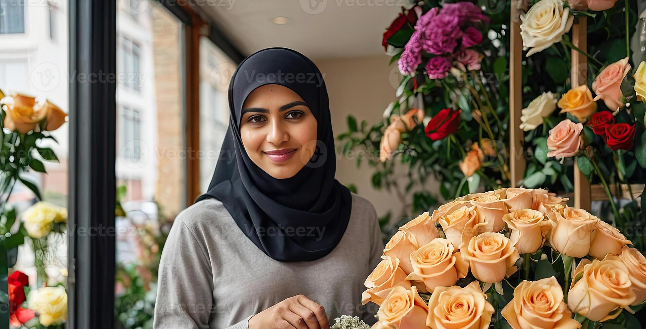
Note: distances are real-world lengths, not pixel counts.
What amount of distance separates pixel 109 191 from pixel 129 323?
582 millimetres

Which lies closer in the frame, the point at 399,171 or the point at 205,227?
the point at 205,227

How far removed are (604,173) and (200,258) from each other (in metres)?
0.94

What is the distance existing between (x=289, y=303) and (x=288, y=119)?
378 millimetres

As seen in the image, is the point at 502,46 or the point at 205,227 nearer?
the point at 205,227

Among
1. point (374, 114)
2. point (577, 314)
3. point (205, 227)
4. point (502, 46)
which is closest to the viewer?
point (577, 314)

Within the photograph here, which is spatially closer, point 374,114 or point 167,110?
point 167,110

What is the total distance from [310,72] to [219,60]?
6.23ft

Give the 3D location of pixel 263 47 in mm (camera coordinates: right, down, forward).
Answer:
(-378, -737, 2787)

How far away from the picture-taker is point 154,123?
86.7 inches

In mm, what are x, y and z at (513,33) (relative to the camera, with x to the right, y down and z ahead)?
(538, -373, 1252)

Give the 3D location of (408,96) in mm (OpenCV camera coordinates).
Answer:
(278, -224, 1445)

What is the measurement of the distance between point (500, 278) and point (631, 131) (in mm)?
594

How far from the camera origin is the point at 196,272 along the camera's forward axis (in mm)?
892

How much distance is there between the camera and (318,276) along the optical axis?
0.96 m

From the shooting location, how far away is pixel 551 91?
1.29 meters

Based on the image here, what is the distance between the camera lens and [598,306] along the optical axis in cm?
48

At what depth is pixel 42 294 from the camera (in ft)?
3.01

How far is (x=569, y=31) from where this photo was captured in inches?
44.1

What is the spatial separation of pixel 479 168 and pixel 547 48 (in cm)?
39

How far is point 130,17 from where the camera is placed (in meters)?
1.92

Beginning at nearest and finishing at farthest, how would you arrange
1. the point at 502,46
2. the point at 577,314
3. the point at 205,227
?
1. the point at 577,314
2. the point at 205,227
3. the point at 502,46

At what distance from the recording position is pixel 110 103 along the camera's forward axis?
3.90 feet
